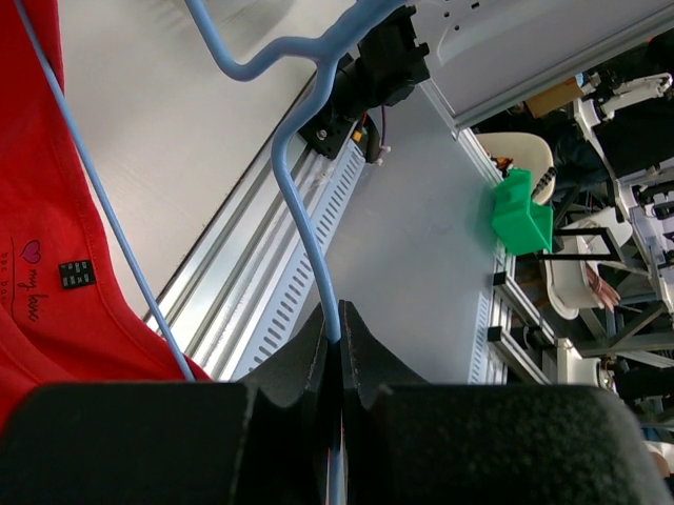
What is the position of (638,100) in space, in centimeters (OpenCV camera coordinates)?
(128.3, -68.0, 175.1)

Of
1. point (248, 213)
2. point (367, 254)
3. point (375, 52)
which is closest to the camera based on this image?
point (248, 213)

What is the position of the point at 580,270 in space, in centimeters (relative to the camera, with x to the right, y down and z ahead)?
(130.1, 6.4, 220.8)

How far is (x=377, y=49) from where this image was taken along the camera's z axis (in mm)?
475

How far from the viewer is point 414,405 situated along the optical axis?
0.033m

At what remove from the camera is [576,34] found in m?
0.691

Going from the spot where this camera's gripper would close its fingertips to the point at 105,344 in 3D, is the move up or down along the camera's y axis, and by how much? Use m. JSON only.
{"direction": "down", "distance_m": 0.043}

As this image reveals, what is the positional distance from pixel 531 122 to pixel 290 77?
70.82 inches

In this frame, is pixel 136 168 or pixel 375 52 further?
pixel 375 52

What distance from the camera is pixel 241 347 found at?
0.384 m

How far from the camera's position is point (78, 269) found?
0.940ft

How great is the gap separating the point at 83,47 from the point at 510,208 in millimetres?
783

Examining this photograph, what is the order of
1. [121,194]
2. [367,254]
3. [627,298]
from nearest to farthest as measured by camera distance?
[121,194], [367,254], [627,298]

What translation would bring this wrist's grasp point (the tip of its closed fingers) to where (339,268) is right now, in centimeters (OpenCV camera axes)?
(0.2, -0.5, 35.7)

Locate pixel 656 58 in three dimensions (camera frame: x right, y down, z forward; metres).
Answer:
(1.387, -0.877, 1.788)

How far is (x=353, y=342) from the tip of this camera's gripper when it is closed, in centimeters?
5.0

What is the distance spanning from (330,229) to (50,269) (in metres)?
0.300

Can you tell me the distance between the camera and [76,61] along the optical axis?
1.102 feet

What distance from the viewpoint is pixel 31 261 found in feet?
0.895

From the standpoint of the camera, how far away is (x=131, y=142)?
0.354 metres

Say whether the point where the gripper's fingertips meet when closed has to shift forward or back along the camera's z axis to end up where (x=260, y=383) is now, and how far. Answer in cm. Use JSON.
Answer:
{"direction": "back", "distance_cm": 7.4}

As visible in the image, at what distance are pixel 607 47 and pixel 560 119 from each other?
141.7 cm

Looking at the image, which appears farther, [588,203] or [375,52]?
[588,203]

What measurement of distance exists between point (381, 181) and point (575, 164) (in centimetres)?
200.5

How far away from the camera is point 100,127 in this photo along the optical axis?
0.338 metres

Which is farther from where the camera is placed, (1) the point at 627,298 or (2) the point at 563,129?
(1) the point at 627,298

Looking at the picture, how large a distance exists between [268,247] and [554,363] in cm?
78.7
